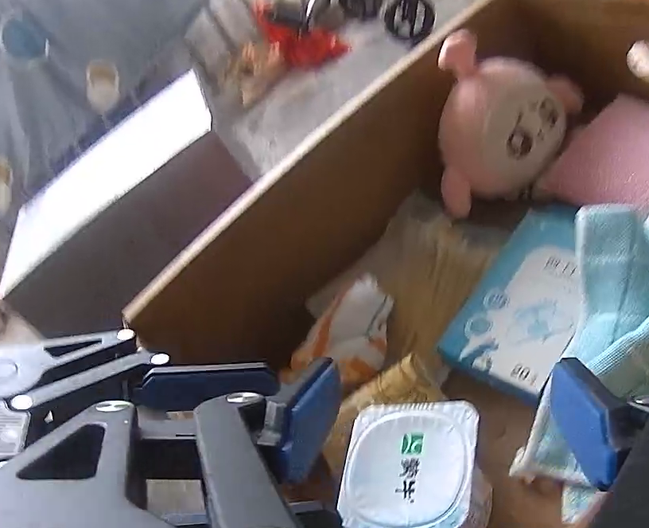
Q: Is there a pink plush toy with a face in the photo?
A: Yes, there is a pink plush toy with a face near the top right.
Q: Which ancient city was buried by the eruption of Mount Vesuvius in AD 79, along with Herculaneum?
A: Pompeii was buried by the eruption of Mount Vesuvius in AD 79.
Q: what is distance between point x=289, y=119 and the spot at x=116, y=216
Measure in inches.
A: 35.5 inches
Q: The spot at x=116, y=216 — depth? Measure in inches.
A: 46.5 inches
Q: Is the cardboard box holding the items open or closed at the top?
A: The cardboard box is open at the top, so the items inside can be seen.
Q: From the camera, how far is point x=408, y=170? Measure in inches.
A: 18.4 inches
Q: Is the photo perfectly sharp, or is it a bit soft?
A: The photo is a bit soft and blurry, especially in the background.
